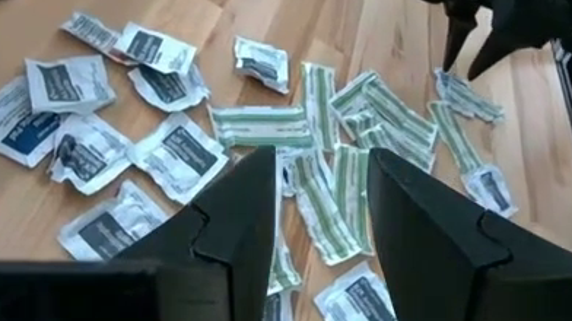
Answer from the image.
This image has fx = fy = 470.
Q: Along the tool's pointing axis, how far past the tip is the green-white strip sachet at (247,126) (inches)? Tell me briefly.
A: 9.2 inches forward.
Q: Sideways distance, fingertips to the green-white strip sachet at (247,126) (inches)? Tell me briefly.
A: 1.6 inches to the left or so.
